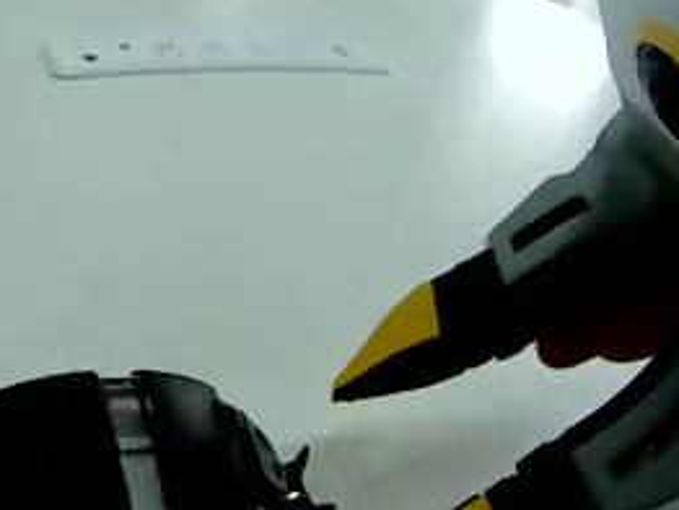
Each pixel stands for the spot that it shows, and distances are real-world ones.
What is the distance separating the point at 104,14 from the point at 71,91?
0.500ft

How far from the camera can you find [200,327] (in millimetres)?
217

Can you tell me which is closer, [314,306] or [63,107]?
[314,306]

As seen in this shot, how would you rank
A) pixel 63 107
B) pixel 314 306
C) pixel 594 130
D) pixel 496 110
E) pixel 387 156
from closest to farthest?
pixel 314 306 < pixel 63 107 < pixel 387 156 < pixel 496 110 < pixel 594 130

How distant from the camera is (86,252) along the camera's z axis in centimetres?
22.2

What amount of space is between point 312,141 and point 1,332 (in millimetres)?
230

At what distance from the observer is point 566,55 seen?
89.4cm

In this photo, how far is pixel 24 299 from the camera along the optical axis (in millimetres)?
193

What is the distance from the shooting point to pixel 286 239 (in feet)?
0.90

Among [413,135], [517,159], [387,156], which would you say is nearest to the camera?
[387,156]

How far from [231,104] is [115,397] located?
0.29 m

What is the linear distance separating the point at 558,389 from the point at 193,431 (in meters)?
0.23

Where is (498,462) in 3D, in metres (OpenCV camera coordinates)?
(0.076, 0.086, 0.224)

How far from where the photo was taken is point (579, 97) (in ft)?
2.33

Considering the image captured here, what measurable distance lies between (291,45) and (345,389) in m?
0.37

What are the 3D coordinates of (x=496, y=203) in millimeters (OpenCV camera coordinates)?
(113, -35, 378)

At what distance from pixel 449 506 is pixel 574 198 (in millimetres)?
122

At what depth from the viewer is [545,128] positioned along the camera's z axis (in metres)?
0.54

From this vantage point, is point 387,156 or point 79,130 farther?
point 387,156

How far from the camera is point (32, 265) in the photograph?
20.6cm

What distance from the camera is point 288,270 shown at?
0.848 ft

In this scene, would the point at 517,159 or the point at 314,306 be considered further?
the point at 517,159

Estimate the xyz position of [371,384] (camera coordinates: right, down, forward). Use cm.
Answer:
(1.2, 4.0, 17.1)
